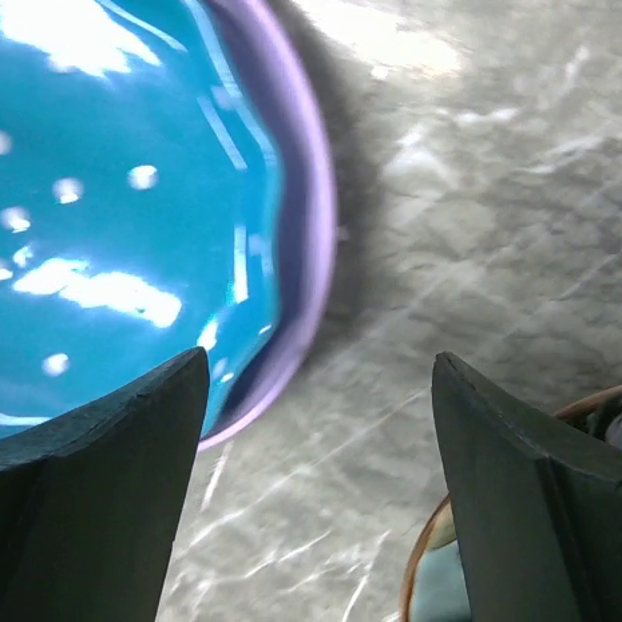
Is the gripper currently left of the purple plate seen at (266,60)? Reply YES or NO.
NO

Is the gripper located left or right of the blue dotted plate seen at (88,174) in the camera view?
Right

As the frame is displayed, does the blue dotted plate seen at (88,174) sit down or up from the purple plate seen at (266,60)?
Down

